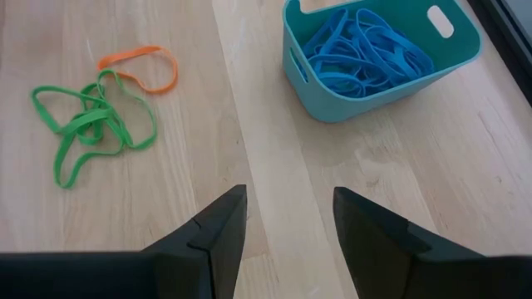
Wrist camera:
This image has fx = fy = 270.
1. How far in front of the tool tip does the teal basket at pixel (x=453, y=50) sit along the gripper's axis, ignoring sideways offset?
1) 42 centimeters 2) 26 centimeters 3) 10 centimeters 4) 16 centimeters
4
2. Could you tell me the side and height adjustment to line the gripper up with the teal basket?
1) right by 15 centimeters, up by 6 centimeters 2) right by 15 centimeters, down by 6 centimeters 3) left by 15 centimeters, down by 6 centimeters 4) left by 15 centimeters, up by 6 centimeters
1
